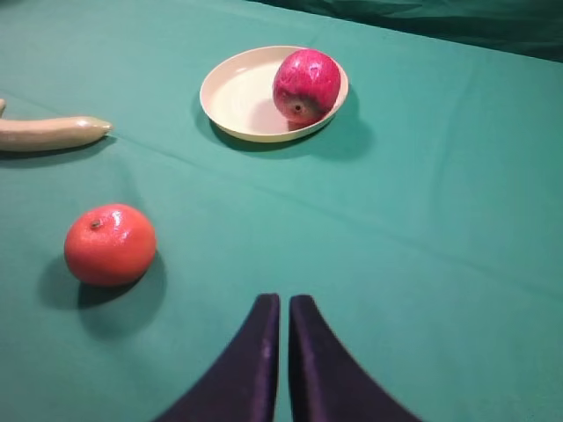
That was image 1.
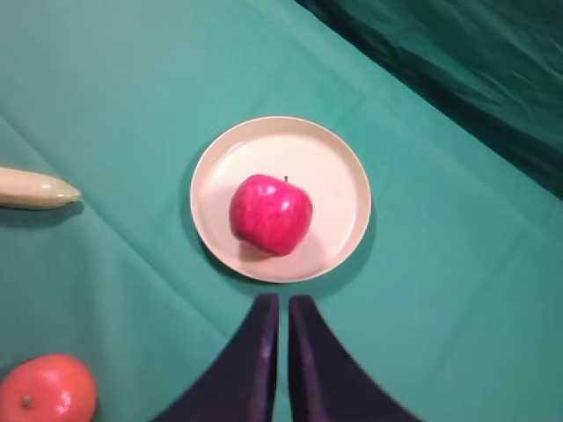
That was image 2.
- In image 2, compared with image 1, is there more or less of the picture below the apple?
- less
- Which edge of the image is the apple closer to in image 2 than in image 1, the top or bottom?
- bottom
